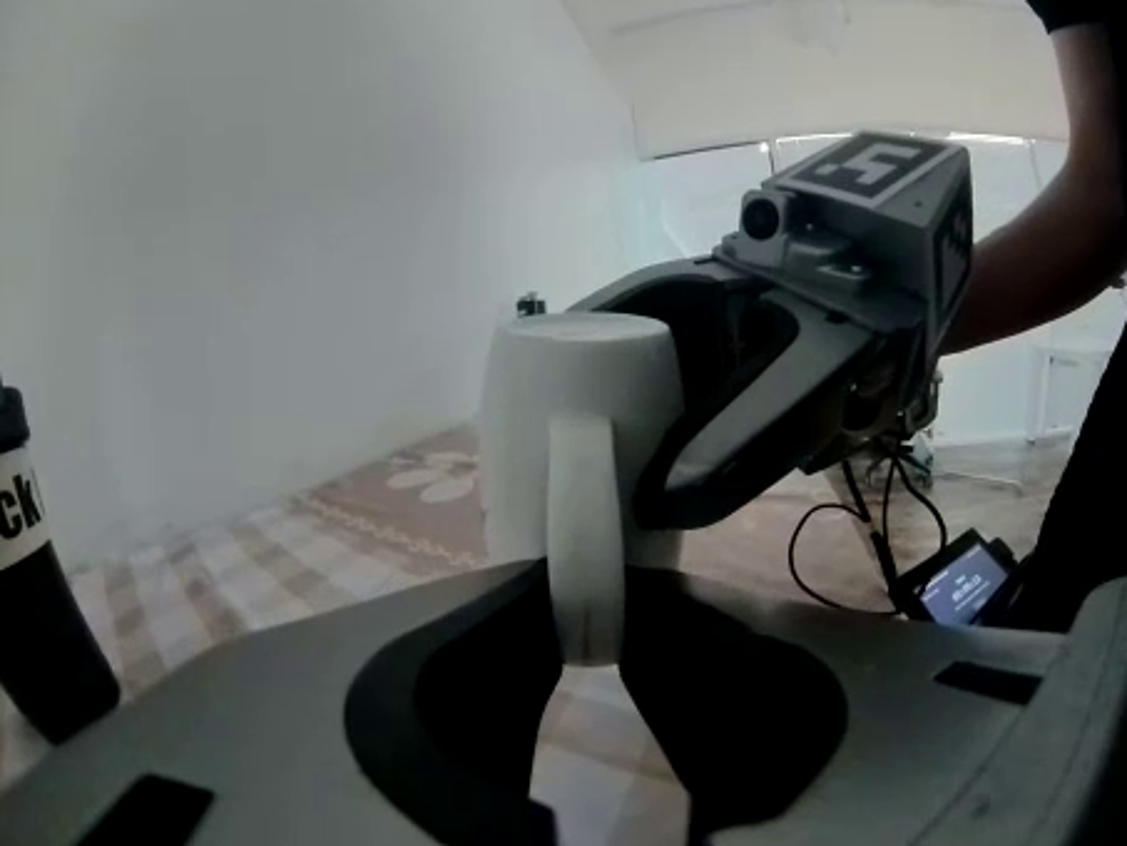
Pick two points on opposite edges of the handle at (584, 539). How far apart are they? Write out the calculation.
Real size ≈ 1.8 cm
Edges: (548, 539), (623, 539)
Size in pixels = 623 - 548 = 75 px
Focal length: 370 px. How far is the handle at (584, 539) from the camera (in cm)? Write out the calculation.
Distance from the camera = focal length · real size / size in pixels = 370 · 1.8 / 75 = 8.9 cm
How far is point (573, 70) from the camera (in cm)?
134.5
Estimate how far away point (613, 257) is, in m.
1.72
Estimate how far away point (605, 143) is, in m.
1.70
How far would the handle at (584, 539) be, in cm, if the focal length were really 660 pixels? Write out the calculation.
Distance from the camera = focal length · real size / size in pixels = 660 · 1.8 / 75 = 15.8 cm
